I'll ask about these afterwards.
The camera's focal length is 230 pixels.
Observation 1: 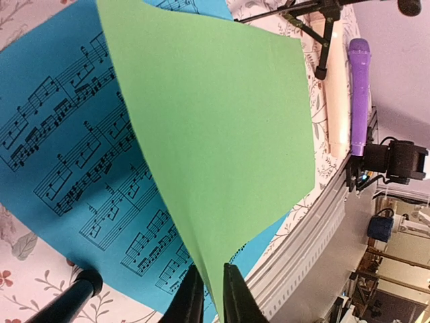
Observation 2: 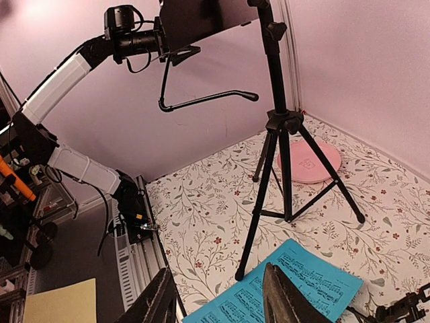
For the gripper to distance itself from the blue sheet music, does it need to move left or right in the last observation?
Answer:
Left
